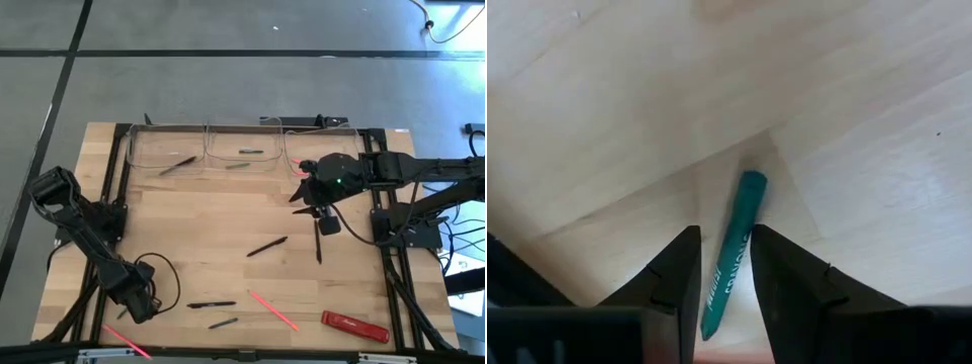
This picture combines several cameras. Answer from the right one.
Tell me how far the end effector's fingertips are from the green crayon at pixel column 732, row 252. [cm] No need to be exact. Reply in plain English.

The distance from the fingertips to the green crayon at pixel column 732, row 252 is 1 cm.

